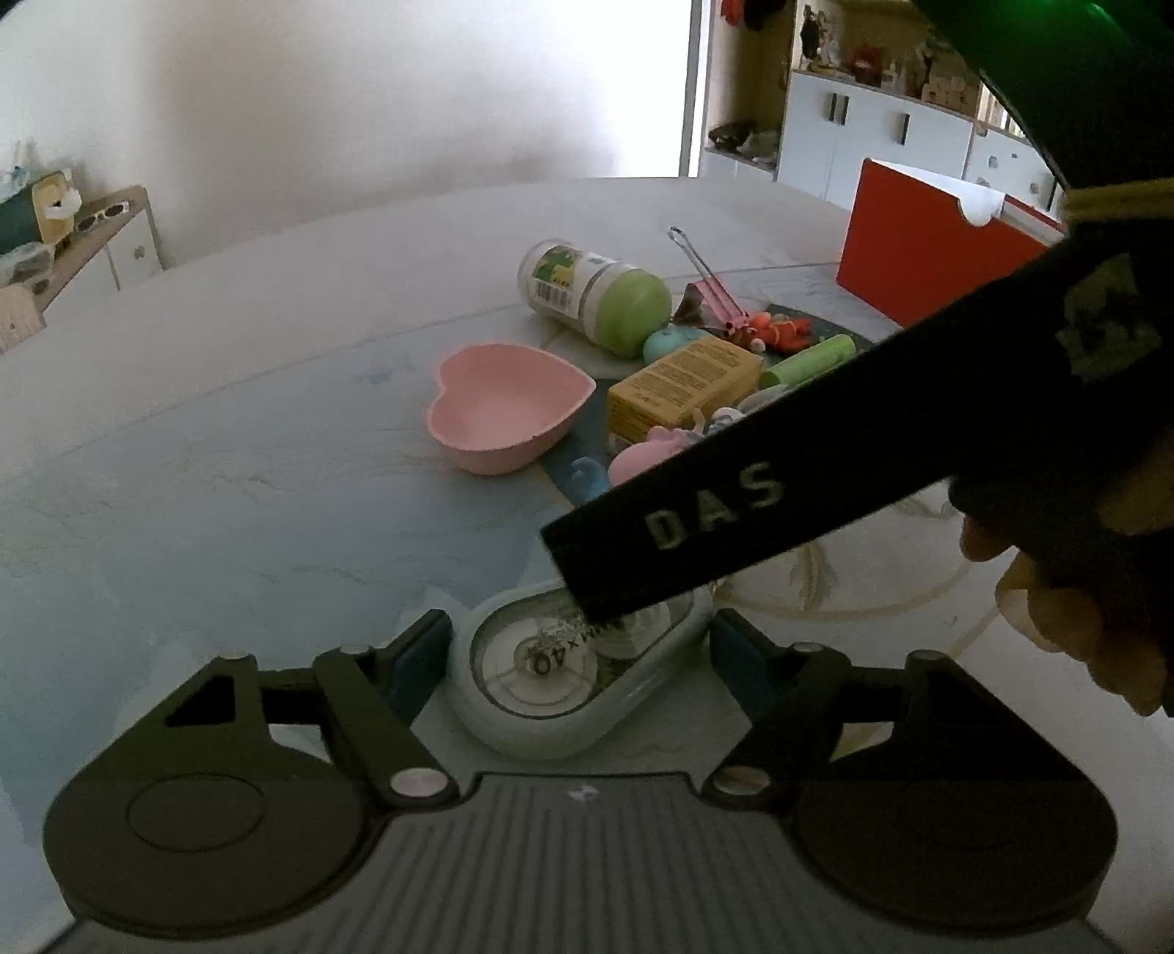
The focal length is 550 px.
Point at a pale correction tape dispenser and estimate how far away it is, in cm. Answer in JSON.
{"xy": [557, 696], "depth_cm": 12.7}
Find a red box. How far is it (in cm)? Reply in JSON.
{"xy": [924, 257], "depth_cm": 28.1}
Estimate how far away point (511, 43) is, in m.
0.868
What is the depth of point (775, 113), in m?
2.317
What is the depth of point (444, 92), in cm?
89.3
